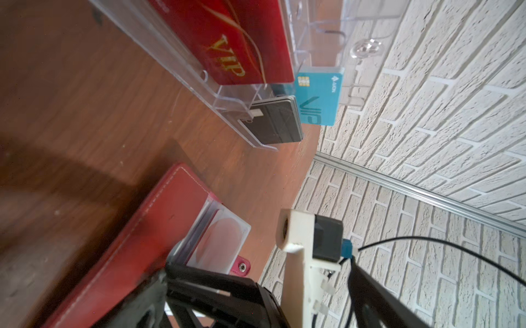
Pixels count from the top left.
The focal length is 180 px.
1. According to the camera on the gripper, do we move up or down to point at the rack @ (227, 104)? Answer in a sentence.
Shift up, then it points at the rack @ (227, 104).
2. Is the holder @ (159, 222) within 0.032 metres of the gripper's line of approach? (Y/N)
N
3. Left or right: which way must the jaws travel to line up with the rack @ (227, 104)? Tell me briefly.
Left, judging by the image.
4. How far forward is the holder @ (159, 222), measured from the fingertips along where the gripper points? Answer in a sentence.
It's 0.028 metres.
5. how far forward along the tool axis is the rack @ (227, 104) relative to the finger tips
Tell me briefly.
0.073 metres in the pointing direction.
